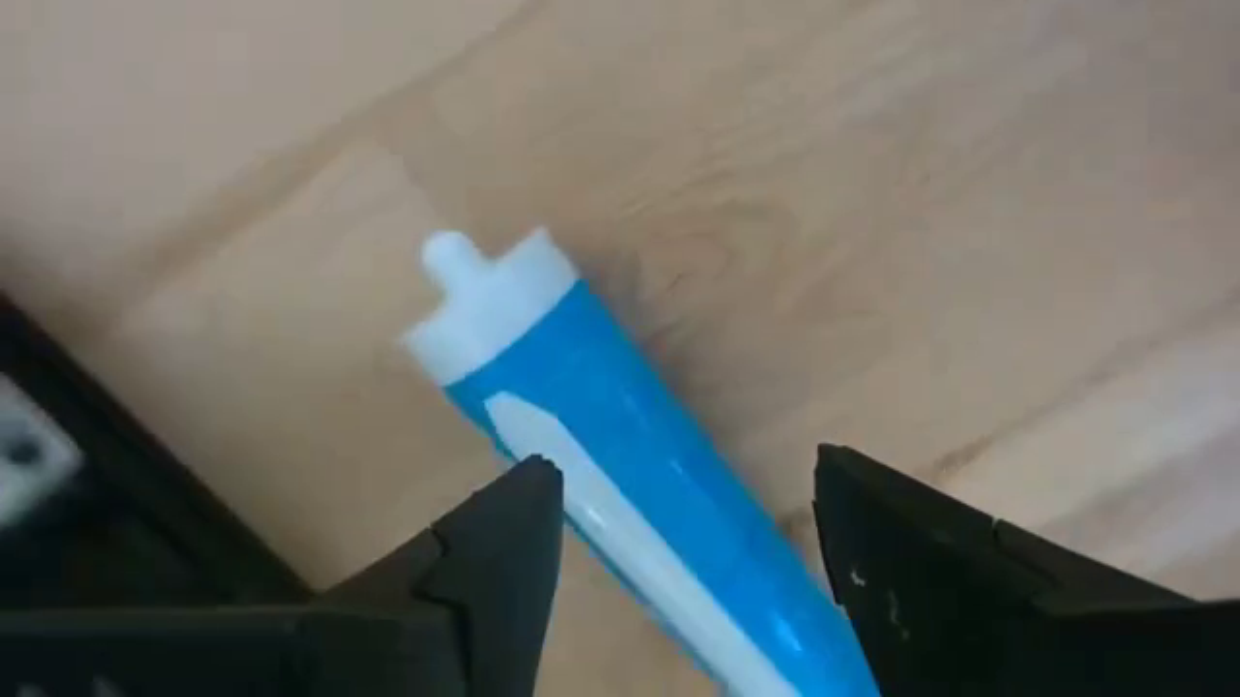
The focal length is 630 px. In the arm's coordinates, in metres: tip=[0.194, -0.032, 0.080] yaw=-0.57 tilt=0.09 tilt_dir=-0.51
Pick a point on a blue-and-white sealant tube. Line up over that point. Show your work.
Blue-and-white sealant tube: pixel (527, 355)
Going straight down, the gripper lands at: (628, 310)
Offset right in the picture ≈ -0.029 m
Offset up in the picture ≈ 0.001 m
Picture right, in the arm's axes = (cos(yaw), sin(yaw)) = (cos(-0.57), sin(-0.57)) = (0.842, -0.540)
Picture up, in the arm's axes = (-sin(yaw), cos(yaw)) = (0.540, 0.842)
Move = offset right · picture right + offset up · picture up = -0.029 · (0.842, -0.540) + 0.001 · (0.540, 0.842) = (-0.024, 0.017) m
Goal = tip + move = (0.194, -0.032) + (-0.024, 0.017) = (0.170, -0.015) m
Length of the move = √((-0.024)² + 0.017²) = 0.029 m
Lined up before moving (within 0.02 m)? 0.029 ≥ 0.02, so no
